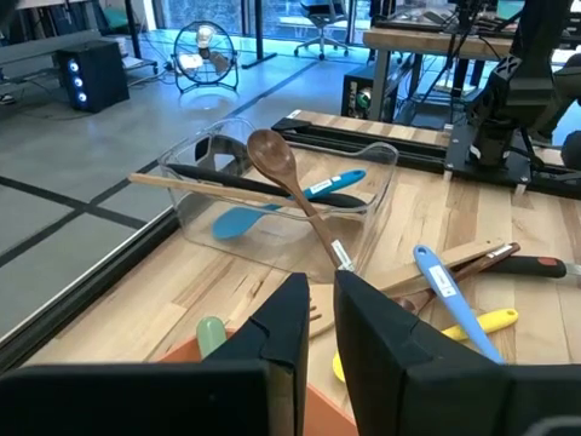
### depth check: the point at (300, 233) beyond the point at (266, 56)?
nope

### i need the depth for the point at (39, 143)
279 cm

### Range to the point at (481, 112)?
58 cm

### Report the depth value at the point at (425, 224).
52 cm

